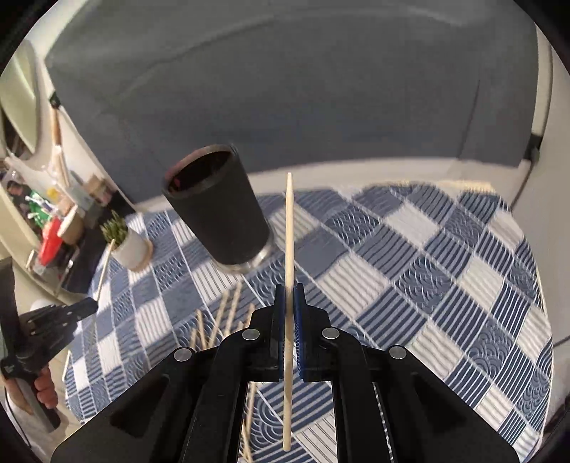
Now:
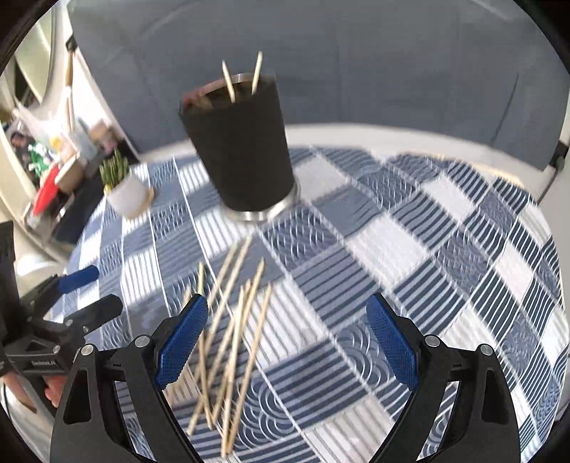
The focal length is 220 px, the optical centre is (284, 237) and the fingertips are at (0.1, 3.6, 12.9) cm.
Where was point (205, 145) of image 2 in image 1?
[189, 221]
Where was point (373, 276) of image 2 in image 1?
[340, 308]
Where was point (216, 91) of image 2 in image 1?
[191, 167]
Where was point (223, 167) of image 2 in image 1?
[207, 235]
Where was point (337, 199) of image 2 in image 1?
[308, 244]
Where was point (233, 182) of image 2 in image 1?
[217, 245]
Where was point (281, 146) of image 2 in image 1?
[254, 208]
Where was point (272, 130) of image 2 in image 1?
[242, 201]
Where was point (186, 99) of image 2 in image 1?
[168, 176]
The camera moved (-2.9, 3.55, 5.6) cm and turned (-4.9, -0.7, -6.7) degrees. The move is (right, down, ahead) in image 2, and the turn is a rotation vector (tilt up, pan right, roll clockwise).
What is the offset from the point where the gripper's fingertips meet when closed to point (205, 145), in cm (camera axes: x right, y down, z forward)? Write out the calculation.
In image 1: (189, 221)
Lens distortion: too large to triangulate
Depth by eye ≈ 19.4 cm
Right of the camera ≈ -7.9 cm
Down from the camera ≈ -9.1 cm
From the fingertips = (right, down, depth) - fingertips = (-7.9, -9.1, 19.4) - (0.1, 3.6, 12.9) = (-8.0, -12.7, 6.5) cm
Between the fingers? no
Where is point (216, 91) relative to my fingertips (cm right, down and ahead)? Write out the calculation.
In image 1: (191, 167)
Lens distortion: too large to triangulate
Depth by eye ≈ 21.5 cm
Right of the camera ≈ -8.3 cm
Down from the camera ≈ -17.8 cm
From the fingertips = (right, down, depth) - fingertips = (-8.3, -17.8, 21.5) - (0.1, 3.6, 12.9) = (-8.4, -21.4, 8.6) cm
Between the fingers? no
